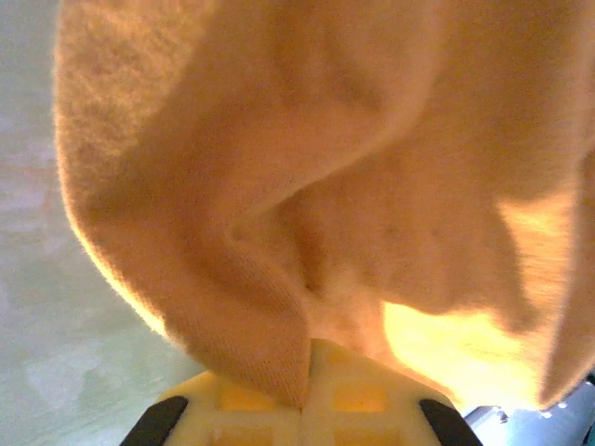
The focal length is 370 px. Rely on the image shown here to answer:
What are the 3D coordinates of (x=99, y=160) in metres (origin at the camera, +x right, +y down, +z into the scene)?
(-0.040, -0.012, 0.072)

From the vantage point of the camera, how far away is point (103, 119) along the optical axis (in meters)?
0.071

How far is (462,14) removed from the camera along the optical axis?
0.277ft

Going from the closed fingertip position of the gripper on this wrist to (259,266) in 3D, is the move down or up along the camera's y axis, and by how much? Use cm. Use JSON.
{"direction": "up", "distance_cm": 2.0}

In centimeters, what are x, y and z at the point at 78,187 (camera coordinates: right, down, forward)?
(-4.4, -0.7, 7.3)

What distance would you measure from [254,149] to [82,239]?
0.134ft

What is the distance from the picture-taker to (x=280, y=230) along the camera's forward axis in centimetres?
9.3

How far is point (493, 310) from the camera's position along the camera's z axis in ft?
0.332

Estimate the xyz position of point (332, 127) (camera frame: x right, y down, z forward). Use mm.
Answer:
(8, -22, 83)

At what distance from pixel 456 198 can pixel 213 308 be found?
6.9 cm

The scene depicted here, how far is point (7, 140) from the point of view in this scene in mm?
70

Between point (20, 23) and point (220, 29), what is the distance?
0.116ft

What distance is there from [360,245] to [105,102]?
0.068 m

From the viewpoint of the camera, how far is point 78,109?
0.231ft

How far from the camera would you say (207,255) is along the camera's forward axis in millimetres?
80

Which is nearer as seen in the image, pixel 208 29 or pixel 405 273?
pixel 208 29

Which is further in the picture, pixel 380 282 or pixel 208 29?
pixel 380 282

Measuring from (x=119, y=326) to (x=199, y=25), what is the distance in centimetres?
7.7

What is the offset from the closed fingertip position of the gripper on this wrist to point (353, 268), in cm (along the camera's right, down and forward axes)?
(1.4, -1.7, 0.5)

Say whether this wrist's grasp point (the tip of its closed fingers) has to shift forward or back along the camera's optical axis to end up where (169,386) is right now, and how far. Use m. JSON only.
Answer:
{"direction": "forward", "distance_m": 0.018}

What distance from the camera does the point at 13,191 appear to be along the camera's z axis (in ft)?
0.241

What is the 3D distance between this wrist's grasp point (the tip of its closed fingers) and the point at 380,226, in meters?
0.036

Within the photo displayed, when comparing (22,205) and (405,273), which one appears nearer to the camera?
(22,205)

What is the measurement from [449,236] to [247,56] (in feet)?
0.228

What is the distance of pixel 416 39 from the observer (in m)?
0.083
